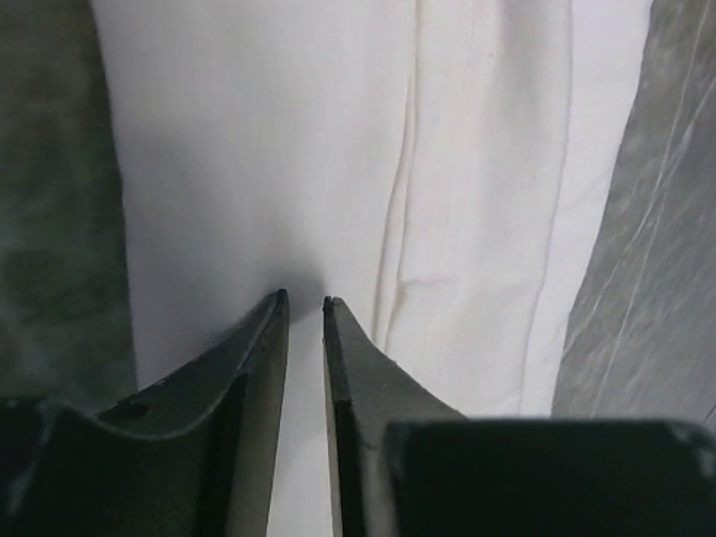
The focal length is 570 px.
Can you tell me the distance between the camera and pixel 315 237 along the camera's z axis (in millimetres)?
153

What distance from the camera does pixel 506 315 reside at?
23.3 cm

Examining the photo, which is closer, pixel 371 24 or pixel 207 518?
pixel 207 518

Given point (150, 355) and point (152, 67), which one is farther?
point (150, 355)

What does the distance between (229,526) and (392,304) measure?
119 mm

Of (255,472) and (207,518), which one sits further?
(255,472)

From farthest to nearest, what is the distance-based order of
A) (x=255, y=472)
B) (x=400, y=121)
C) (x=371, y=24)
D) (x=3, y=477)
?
1. (x=400, y=121)
2. (x=371, y=24)
3. (x=255, y=472)
4. (x=3, y=477)

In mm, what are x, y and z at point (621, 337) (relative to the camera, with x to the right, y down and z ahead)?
(170, 44, 381)

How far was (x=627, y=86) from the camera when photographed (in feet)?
0.833

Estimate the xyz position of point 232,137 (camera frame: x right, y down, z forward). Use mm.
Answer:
(-28, -29, 126)

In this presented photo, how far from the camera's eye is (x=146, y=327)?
129 mm

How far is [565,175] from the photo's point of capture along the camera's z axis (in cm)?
24.2

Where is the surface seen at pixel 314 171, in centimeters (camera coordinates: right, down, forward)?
(-1.1, -2.5, 14.4)

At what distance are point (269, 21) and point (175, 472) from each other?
103 millimetres

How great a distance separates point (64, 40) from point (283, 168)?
2.20 inches

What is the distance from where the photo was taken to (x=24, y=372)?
0.366 feet

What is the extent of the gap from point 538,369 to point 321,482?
148mm

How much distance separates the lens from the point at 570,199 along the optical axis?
25.5cm

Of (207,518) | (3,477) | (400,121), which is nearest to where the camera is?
(3,477)

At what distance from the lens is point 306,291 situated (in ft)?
0.519

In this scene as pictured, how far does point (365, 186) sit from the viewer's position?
0.159m

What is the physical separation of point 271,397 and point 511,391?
168 millimetres

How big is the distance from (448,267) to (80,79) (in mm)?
133
